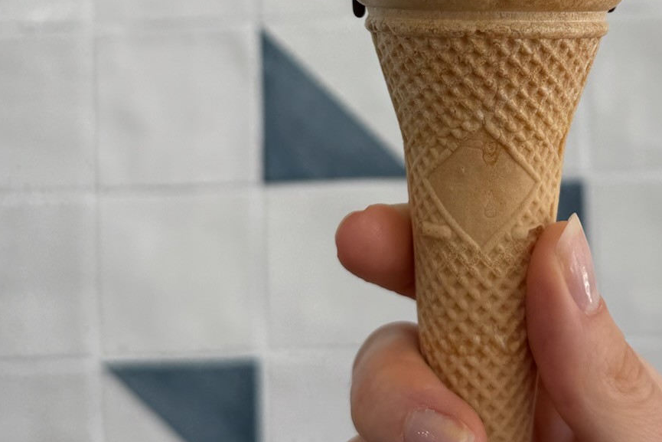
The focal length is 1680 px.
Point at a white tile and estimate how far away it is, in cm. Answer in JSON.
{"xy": [182, 271], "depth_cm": 104.6}
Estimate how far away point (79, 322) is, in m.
1.045
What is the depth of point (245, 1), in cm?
104.5
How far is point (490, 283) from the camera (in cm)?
63.7
